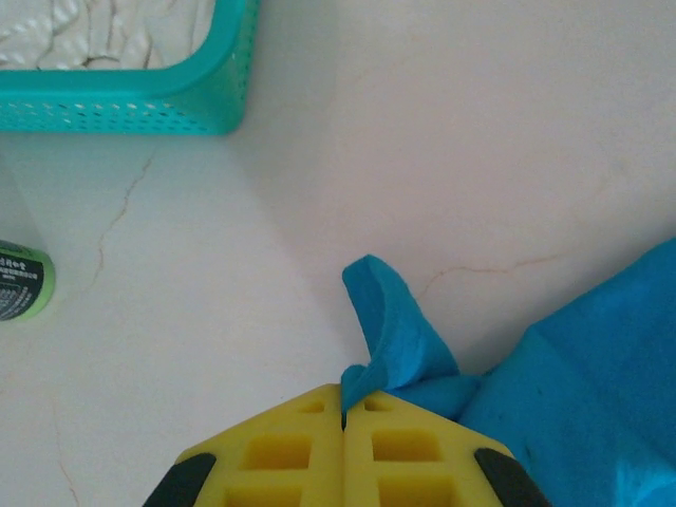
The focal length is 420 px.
What's the 3D distance the surface at [32, 327] to the surface at [325, 225], in centimeters? Format: JSON
Answer: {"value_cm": 20.4}
How far does the surface at [150, 368] lie from the point of view of this shot, in centimeters? Format: JSON
Answer: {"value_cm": 25.4}
So how far is the surface at [421, 22] from the surface at [139, 307], in centimeters? Format: JSON
Answer: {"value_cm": 26.7}
Camera distance of the surface at [325, 225], in centimeters? Format: JSON
Answer: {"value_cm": 26.0}
Estimate the real-world distance between the surface at [432, 219] and the surface at [138, 35]. Answer in centimeters. Format: JSON
Answer: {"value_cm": 24.4}
Which is the closer of the two, the surface at [138, 35] or the surface at [432, 219]? Format: JSON
Answer: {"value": "surface at [432, 219]"}
